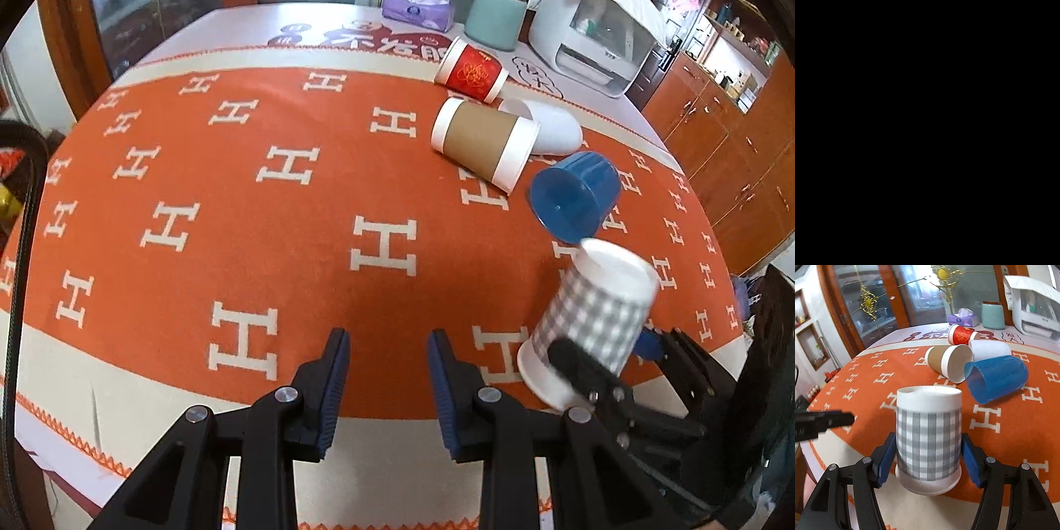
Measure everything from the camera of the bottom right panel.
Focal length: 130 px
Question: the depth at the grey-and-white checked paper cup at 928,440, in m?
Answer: 0.081 m

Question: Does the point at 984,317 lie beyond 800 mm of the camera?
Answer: Nope

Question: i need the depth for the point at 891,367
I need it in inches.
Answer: 14.0 in

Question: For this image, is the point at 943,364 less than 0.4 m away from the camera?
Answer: Yep

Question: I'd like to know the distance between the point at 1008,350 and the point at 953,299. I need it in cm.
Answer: 60.5 cm

